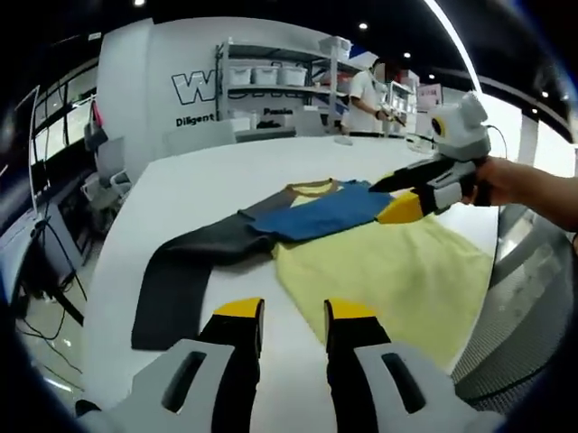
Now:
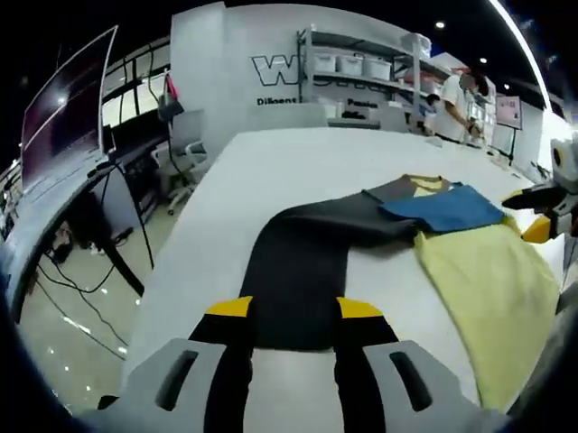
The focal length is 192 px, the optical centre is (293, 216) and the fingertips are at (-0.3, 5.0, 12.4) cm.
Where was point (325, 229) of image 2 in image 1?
[192, 256]
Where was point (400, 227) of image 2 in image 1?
[247, 245]
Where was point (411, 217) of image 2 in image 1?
[268, 232]
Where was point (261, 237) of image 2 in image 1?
[147, 271]
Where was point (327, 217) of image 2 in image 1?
[195, 244]
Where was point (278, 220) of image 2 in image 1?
[160, 253]
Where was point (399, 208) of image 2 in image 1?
[269, 223]
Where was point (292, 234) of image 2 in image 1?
[169, 265]
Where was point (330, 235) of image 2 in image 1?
[196, 260]
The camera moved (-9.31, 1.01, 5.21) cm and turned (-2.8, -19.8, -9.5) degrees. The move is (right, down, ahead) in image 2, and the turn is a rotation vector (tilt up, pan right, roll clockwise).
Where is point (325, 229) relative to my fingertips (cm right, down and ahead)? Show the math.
In image 1: (192, 256)
Lens distortion: too large to triangulate
Estimated depth ~ 21.3 cm
Right of the camera = (x - centre x) * depth / focal length = (325 - 293) * 21.3 / 192 = 3.6 cm
Down from the camera = (y - centre y) * depth / focal length = (229 - 216) * 21.3 / 192 = 1.4 cm
Offset = (right, down, depth) - fingertips = (3.6, 1.4, 21.3) - (-0.3, 5.0, 12.4) = (3.9, -3.6, 8.9) cm
Between the fingers? no
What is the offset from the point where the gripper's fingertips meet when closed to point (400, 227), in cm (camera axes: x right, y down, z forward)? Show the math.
In image 1: (247, 245)
Lens distortion: too large to triangulate
Estimated depth ~ 18.7 cm
Right of the camera ~ 11.7 cm
Down from the camera ~ 1.2 cm
Offset = (right, down, depth) - fingertips = (11.7, 1.2, 18.7) - (-0.3, 5.0, 12.4) = (12.0, -3.8, 6.3) cm
Between the fingers? no
